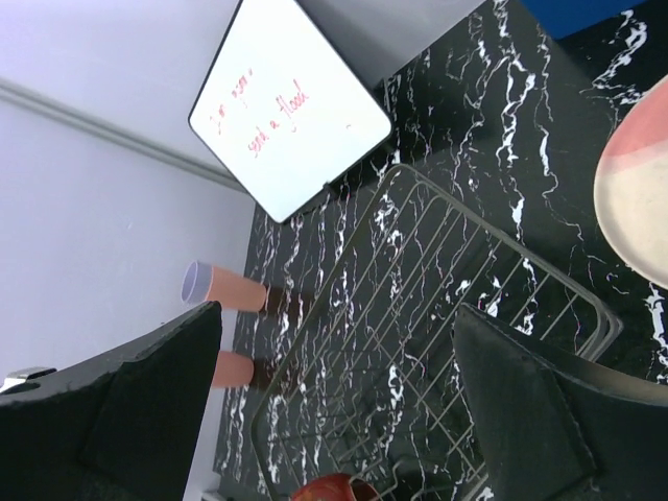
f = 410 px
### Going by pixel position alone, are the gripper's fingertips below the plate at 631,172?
yes

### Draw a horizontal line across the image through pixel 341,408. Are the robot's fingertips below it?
no

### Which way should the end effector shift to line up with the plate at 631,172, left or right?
right

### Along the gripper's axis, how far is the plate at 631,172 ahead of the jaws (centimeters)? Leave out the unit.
19.1

